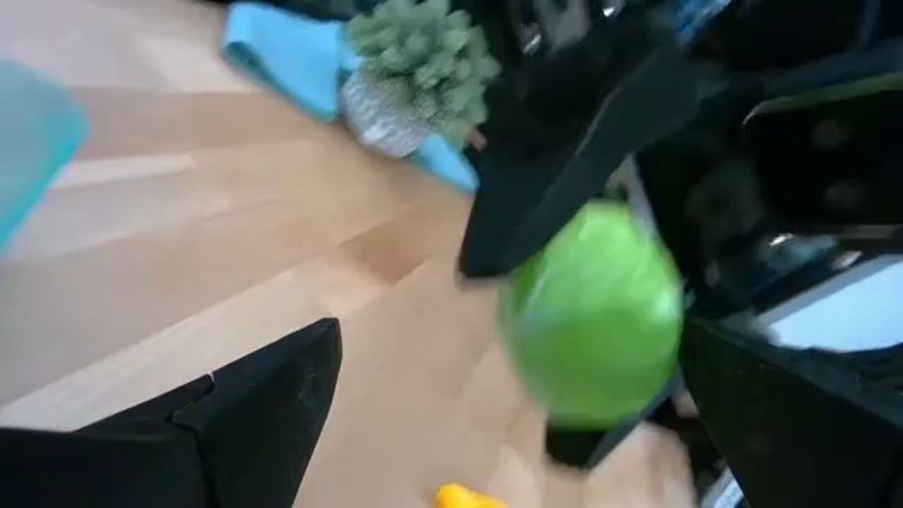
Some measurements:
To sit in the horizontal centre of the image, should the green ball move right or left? left
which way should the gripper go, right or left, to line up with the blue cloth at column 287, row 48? left
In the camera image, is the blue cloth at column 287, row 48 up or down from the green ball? up
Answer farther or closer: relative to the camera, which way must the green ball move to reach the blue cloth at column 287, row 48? farther
